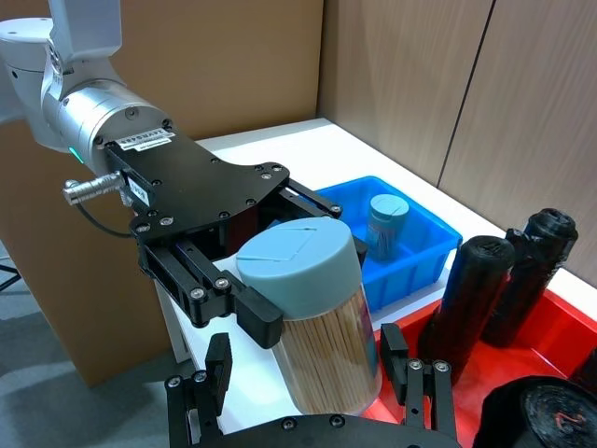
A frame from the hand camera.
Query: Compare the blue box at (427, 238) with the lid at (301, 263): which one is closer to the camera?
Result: lid
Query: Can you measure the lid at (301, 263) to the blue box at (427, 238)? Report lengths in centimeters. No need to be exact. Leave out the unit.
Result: 39
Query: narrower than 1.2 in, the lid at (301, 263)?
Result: No
